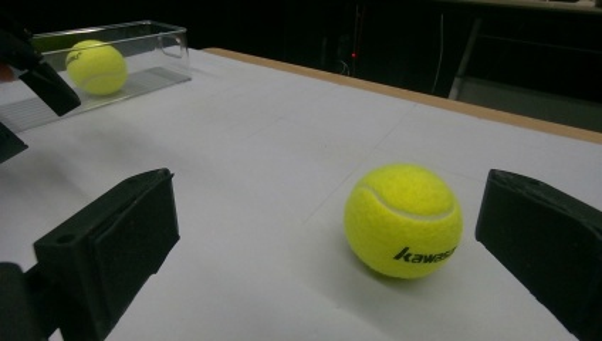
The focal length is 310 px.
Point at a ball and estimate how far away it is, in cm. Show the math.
Position in the image: (403, 219)
Edges: (344, 220), (462, 220)
Size in pixels = 462 - 344 = 118 px
Real size: about 6.1 cm
Depth = focal length * real size / size in pixels = 310 * 6.1 / 118 = 16.0 cm
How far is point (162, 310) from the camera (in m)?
0.17
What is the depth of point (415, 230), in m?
0.15
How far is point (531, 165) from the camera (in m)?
0.30
